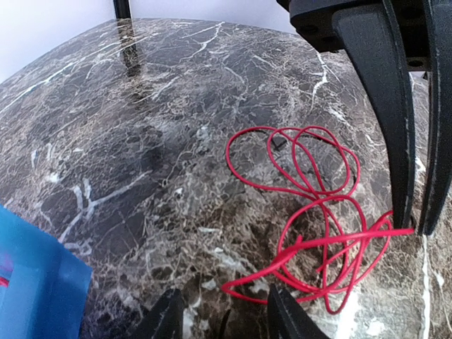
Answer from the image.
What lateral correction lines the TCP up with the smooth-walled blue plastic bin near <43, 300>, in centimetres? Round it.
Left: 6 cm.
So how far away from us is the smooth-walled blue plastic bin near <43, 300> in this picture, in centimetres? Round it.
Approx. 5 cm.
